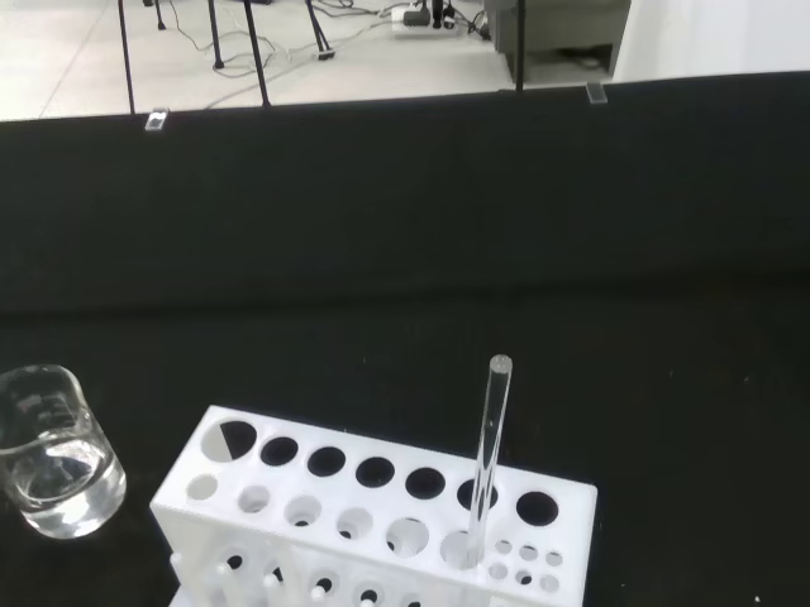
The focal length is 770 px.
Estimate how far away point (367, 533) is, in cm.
40.2
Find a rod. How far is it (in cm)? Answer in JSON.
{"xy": [489, 443], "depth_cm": 29.2}
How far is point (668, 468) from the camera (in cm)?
51.6
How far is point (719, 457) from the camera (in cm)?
52.1
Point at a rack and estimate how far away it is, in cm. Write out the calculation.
Location: (379, 519)
Opposite edges: (154, 498), (589, 558)
Apparent size = sqrt((589 - 154)**2 + (558 - 498)**2) = 439 px
Actual size ~ 22.8 cm
Distance = focal length * actual size / apparent size = 770 * 22.8 / 439 = 40.0 cm
